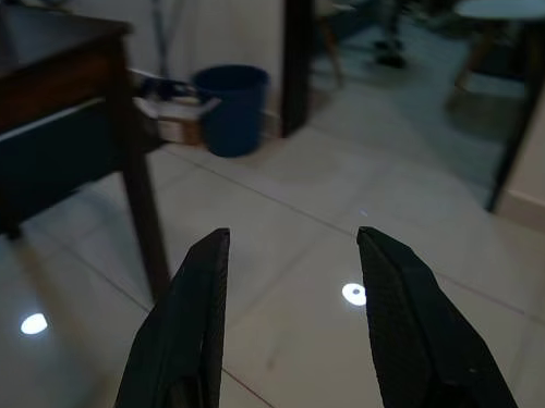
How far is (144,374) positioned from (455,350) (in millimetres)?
49

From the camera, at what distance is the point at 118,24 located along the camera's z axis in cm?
63.5

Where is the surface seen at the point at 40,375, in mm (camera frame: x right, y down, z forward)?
(-461, 343, 863)

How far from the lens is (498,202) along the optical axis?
127.3 cm

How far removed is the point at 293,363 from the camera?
91.6 centimetres

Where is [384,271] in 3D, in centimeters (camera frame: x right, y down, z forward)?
(2.3, 1.4, 9.2)

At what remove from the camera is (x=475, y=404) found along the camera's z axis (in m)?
0.066

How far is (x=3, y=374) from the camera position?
86.3 cm

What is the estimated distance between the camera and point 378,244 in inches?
3.85

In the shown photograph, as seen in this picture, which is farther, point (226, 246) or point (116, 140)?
point (116, 140)

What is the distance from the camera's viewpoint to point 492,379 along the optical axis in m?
0.069

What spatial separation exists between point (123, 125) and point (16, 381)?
1.869 ft

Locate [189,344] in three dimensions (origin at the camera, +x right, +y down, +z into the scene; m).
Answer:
(-0.013, 0.022, 0.071)

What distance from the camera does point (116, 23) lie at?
25.30 inches

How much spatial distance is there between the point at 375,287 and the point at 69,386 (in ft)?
3.034

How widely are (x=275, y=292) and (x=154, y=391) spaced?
3.276 feet

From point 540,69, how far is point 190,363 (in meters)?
1.260

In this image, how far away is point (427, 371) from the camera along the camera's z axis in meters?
0.071
